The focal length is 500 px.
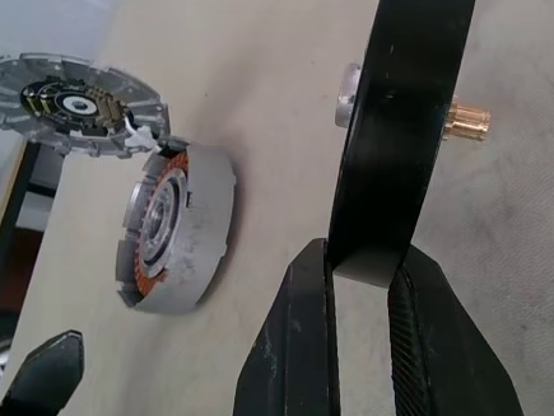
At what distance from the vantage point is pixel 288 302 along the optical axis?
3.05 inches

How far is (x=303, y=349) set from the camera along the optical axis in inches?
2.73

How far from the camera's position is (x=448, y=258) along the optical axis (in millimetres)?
133

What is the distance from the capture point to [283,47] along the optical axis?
24.6cm

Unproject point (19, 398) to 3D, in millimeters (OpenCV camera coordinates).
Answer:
(-112, 84, 228)

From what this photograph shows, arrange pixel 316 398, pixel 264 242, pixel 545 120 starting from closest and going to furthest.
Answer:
pixel 316 398
pixel 545 120
pixel 264 242

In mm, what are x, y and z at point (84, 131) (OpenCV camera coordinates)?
(-94, -38, 248)

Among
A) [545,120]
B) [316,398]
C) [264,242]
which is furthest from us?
[264,242]

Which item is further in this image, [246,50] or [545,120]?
[246,50]

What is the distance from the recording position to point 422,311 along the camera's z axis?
0.074 meters

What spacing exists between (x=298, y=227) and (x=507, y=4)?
10.4cm

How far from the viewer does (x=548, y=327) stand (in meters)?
0.108

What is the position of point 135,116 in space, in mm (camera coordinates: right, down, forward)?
(-67, -44, 240)

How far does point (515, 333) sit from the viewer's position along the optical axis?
0.374ft

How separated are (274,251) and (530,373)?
0.113 metres

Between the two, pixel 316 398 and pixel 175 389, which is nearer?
pixel 316 398

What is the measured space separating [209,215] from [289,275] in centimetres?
14.3

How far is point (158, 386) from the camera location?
0.261 m

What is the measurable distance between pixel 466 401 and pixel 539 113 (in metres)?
0.089

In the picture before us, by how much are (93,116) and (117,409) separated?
0.552 ft

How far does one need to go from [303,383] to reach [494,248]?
0.079m

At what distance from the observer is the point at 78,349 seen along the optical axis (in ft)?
0.766

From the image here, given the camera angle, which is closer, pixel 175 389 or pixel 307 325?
pixel 307 325
